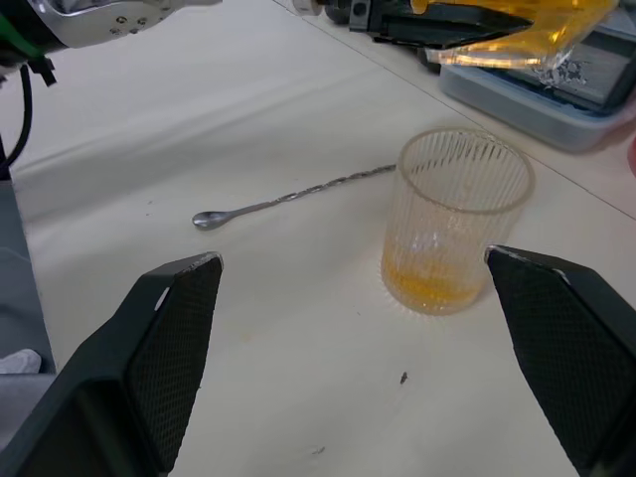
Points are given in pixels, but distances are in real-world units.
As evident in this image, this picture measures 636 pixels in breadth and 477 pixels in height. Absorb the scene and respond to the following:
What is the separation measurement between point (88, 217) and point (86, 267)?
5.1 centimetres

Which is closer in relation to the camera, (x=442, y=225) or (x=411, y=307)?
(x=442, y=225)

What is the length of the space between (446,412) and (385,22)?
21.3 centimetres

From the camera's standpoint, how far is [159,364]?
66mm

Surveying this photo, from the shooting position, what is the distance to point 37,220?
0.970 ft

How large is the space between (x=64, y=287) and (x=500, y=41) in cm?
30.4

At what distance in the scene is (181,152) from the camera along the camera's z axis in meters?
0.353

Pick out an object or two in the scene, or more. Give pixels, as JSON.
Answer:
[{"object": "ribbed glass", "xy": [452, 224]}]

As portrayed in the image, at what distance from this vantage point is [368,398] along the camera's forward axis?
0.211 meters

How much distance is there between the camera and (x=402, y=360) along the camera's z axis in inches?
8.91

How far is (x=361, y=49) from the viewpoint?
0.483 meters

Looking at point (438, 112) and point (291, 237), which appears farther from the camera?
point (438, 112)

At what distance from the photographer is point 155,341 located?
0.212ft

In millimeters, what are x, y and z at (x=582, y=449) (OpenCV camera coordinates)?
(47, 38, 68)

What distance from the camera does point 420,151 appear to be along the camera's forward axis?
0.717 ft

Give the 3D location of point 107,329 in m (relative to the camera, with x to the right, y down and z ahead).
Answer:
(-0.035, 0.016, 0.064)

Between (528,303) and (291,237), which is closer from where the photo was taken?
(528,303)

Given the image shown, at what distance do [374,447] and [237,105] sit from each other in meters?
0.336
